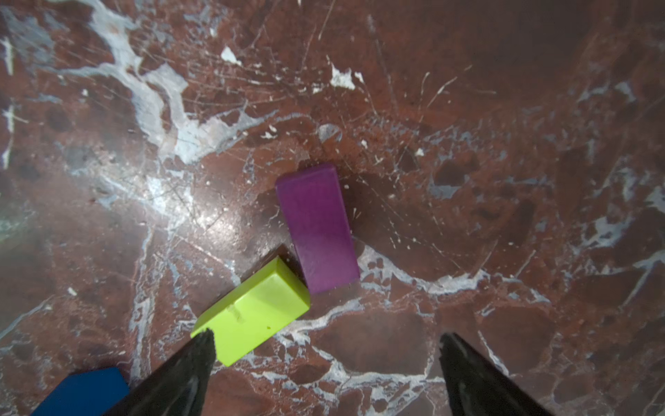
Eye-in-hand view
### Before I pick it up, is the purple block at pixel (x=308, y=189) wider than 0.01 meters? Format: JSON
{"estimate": true}

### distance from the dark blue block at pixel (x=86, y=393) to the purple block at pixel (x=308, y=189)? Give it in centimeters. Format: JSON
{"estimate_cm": 17.3}

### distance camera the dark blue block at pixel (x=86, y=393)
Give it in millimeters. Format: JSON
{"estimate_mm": 136}

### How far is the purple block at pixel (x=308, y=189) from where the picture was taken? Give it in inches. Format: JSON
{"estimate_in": 4.2}

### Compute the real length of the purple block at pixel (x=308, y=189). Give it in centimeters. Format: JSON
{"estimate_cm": 6.0}

